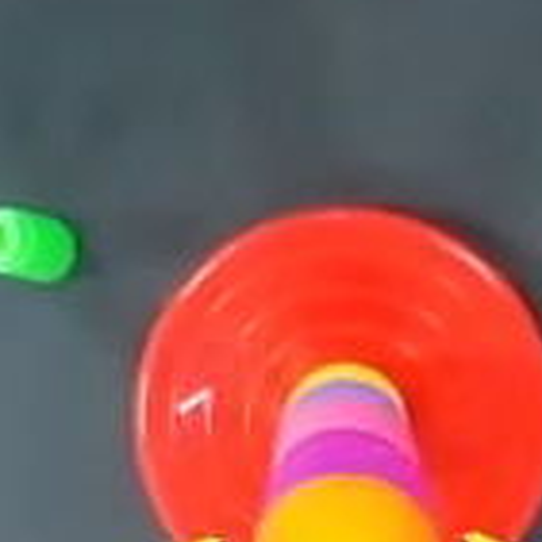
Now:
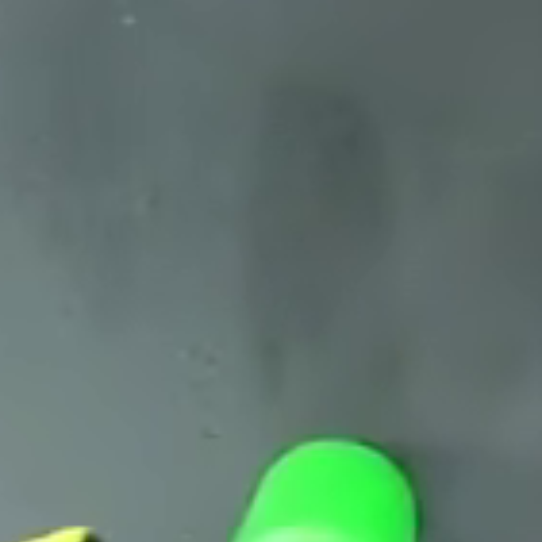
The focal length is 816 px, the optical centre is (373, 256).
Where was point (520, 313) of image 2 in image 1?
[115, 164]
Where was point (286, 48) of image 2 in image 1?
[27, 85]
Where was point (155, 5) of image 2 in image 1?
out of view
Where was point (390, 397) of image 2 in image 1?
[73, 205]
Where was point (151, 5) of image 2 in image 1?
out of view
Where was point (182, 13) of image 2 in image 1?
out of view
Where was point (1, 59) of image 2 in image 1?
out of view
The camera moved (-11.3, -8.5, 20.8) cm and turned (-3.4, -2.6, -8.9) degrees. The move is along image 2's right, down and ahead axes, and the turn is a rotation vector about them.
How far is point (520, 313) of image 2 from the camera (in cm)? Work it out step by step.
Match in image 1: (115, 164)
Lens distortion: too large to triangulate
Depth by eye ≈ 13.4 cm
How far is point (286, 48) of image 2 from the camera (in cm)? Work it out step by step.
Match in image 1: (27, 85)
Lens distortion: too large to triangulate
Depth by eye ≈ 13.8 cm
